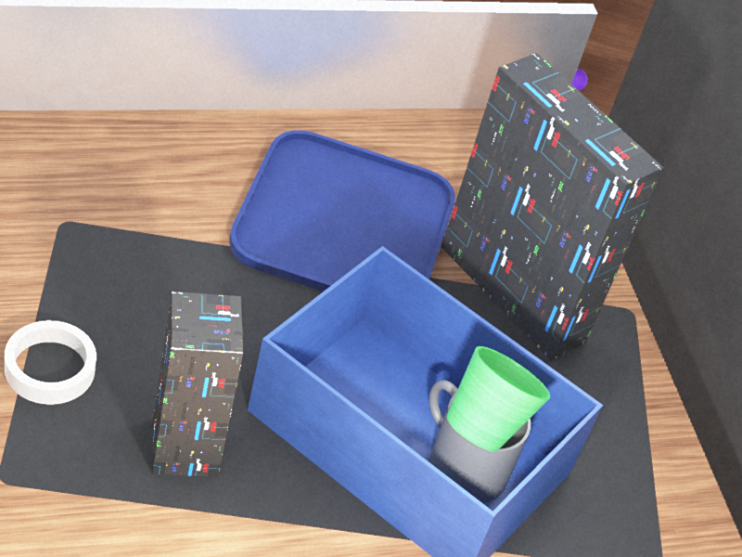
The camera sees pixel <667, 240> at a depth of 205 centimetres.
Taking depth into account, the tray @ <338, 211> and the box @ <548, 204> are 31 centimetres apart.
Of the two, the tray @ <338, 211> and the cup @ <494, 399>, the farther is the tray.
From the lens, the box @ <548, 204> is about 172 centimetres away.
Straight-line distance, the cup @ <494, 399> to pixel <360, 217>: 44 centimetres.
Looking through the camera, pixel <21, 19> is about 184 centimetres away.
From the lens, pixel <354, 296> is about 174 centimetres away.
